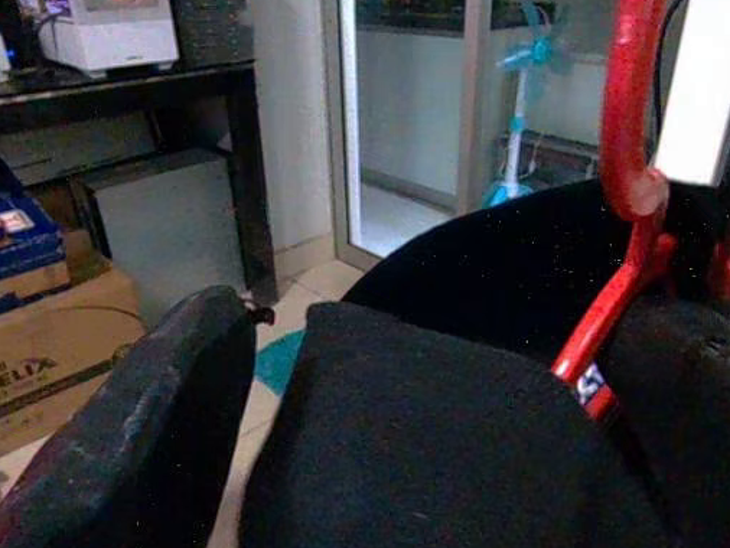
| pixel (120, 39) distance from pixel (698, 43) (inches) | 35.5 |
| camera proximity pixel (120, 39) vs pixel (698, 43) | pixel (698, 43) |
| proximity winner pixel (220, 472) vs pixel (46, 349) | pixel (220, 472) |
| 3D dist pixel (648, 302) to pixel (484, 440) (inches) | 1.3 |
